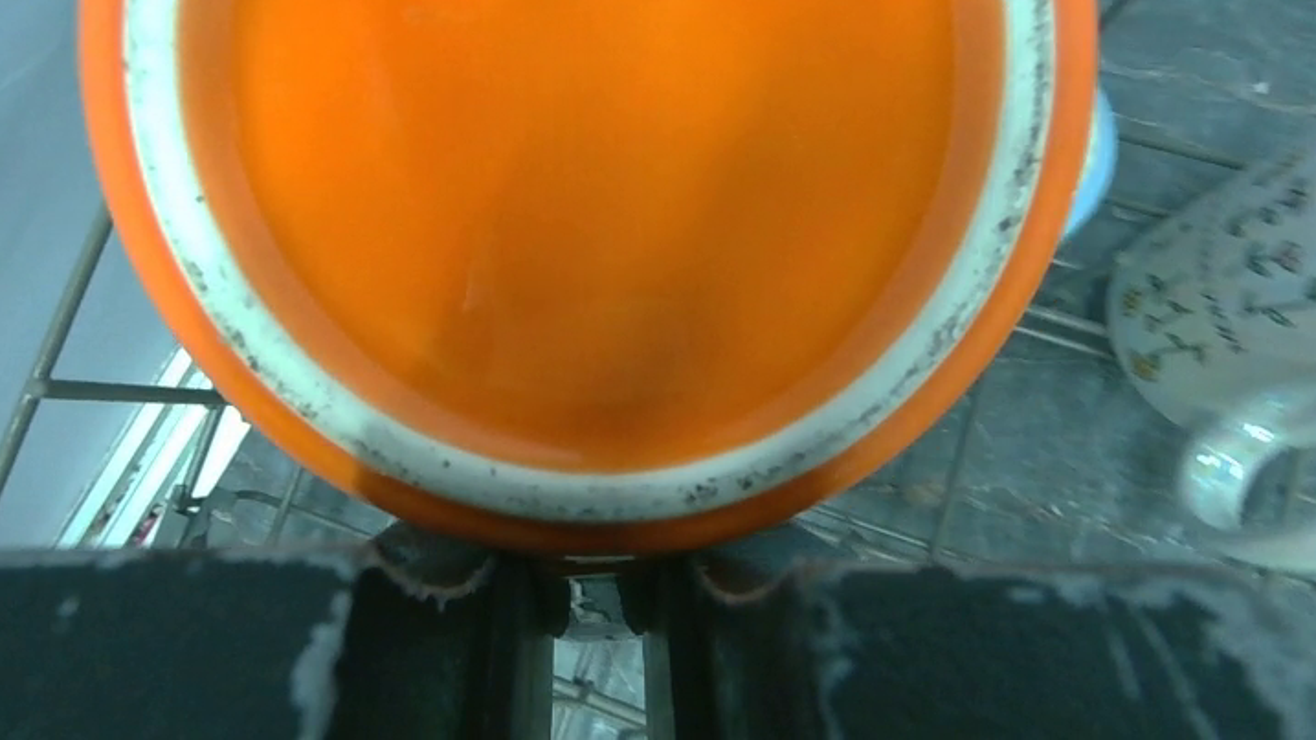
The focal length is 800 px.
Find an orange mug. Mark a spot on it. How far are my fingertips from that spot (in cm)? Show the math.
Where the fingertips would meet: at (600, 401), depth ≈ 14.9 cm
Orange mug: at (590, 142), depth ≈ 8.5 cm
Ahead = object depth - fingertip depth = 8.5 - 14.9 = -6.4 cm
Right of the fingertips ≈ 0.0 cm
Down from the fingertips ≈ -3.6 cm
Straight-line distance = √(ahead² + right² + down²) = √((-6.4)² + 0.0² + (-3.6)²) = 7.3 cm
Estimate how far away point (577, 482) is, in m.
0.08
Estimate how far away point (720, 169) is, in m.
0.09
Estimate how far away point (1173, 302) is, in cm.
24.3
